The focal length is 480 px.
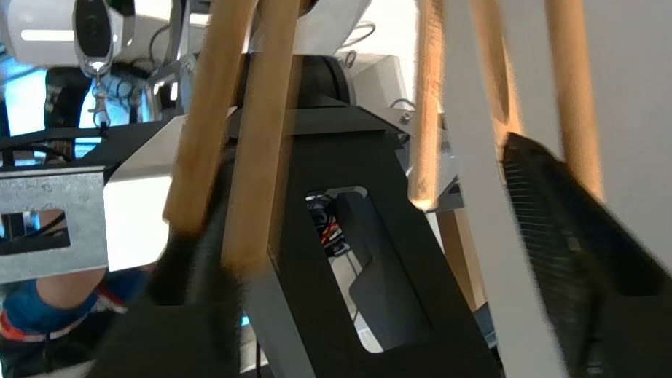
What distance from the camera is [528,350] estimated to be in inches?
6.44

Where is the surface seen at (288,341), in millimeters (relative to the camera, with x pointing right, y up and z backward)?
(-35, -109, -341)

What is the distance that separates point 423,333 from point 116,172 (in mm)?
257

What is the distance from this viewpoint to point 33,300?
1108mm

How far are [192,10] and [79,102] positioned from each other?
809mm

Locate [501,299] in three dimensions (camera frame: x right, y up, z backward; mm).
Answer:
(57, -39, -167)

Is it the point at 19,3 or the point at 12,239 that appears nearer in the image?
the point at 12,239

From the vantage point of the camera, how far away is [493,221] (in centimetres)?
16.9

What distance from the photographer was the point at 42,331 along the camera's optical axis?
115.0cm

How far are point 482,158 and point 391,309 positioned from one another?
23.2cm

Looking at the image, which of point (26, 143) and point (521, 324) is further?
point (26, 143)

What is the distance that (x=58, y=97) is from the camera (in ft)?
4.10

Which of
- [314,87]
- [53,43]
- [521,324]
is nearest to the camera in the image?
[521,324]

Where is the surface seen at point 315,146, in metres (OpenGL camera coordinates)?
(-0.020, 0.039, -0.425)

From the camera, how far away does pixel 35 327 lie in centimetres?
113.6

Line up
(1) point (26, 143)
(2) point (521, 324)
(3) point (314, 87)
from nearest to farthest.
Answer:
(2) point (521, 324), (1) point (26, 143), (3) point (314, 87)

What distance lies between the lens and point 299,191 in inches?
15.35

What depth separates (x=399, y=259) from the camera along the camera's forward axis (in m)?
0.39

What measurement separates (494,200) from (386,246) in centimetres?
23.2

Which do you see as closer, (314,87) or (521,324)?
(521,324)

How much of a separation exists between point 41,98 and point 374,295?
126.3 centimetres

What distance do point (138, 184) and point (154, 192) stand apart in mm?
16

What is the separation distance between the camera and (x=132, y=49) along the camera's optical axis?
1.15 metres
